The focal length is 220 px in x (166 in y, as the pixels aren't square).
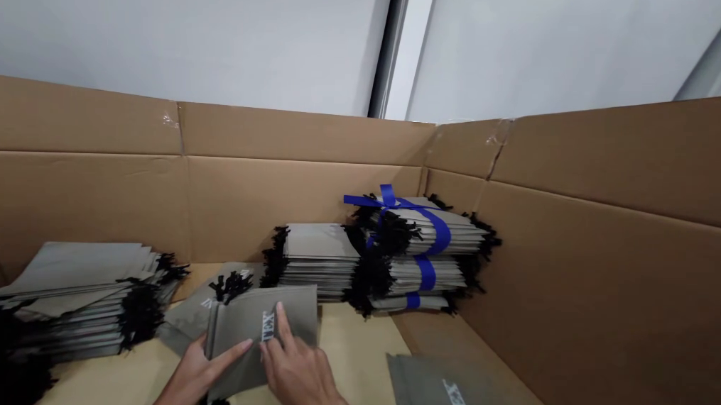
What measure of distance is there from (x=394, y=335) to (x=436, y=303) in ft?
0.440

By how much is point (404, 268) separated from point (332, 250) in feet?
0.573

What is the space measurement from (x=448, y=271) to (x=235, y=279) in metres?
0.450

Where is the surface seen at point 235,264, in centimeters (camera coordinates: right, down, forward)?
(-39.9, 26.6, 68.7)

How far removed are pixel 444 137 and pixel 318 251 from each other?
55.6cm

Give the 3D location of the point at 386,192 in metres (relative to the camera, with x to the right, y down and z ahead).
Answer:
(0.069, -0.040, 0.647)

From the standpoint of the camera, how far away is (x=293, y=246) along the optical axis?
0.573 m

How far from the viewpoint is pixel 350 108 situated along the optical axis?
0.734 meters

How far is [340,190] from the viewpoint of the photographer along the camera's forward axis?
0.709 m

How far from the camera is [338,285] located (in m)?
0.570

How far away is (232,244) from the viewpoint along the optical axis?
0.661 metres

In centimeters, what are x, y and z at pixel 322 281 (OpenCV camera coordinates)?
(-9.4, 25.1, 55.5)

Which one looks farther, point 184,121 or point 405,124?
point 405,124

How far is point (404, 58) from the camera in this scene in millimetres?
668

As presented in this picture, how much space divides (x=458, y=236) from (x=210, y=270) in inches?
27.27

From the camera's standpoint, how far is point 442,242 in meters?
0.505

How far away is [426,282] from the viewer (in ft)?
1.800

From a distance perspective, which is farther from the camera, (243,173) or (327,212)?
(327,212)

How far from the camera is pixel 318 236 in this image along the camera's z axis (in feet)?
2.118

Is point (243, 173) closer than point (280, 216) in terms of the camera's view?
Yes

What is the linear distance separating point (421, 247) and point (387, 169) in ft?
1.141
